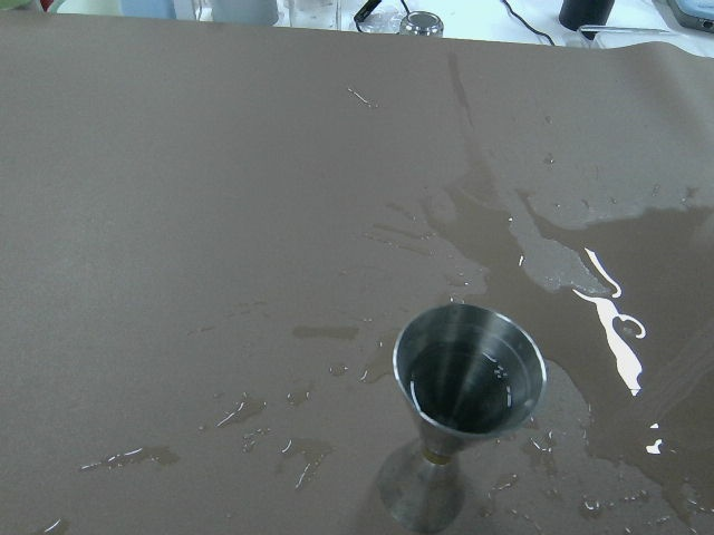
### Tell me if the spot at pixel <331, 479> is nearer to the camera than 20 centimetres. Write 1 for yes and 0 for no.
0

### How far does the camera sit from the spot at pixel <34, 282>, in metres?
around 0.314 metres

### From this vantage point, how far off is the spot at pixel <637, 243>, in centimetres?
around 35.9 centimetres

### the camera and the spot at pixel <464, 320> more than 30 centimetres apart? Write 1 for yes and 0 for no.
0

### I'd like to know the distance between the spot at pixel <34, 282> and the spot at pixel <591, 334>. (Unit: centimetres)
around 33.7 centimetres

